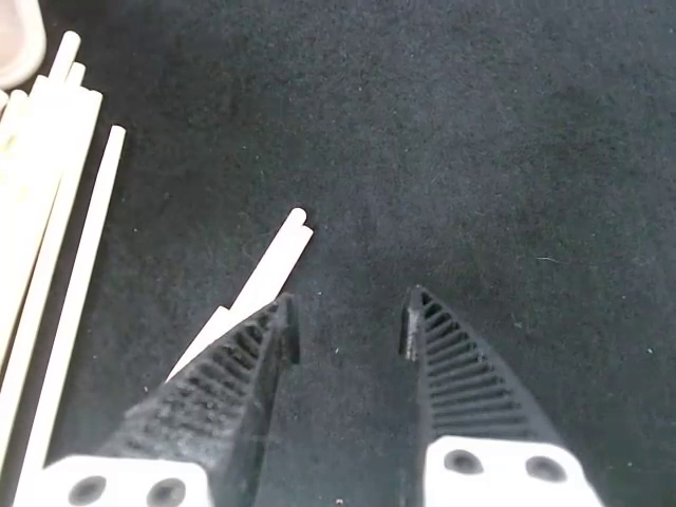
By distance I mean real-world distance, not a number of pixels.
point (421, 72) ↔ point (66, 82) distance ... 132 millimetres
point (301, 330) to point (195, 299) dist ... 38 millimetres
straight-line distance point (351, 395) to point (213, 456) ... 84 millimetres
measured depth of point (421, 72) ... 180 millimetres
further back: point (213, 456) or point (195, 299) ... point (195, 299)
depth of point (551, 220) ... 168 millimetres
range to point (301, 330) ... 163 millimetres
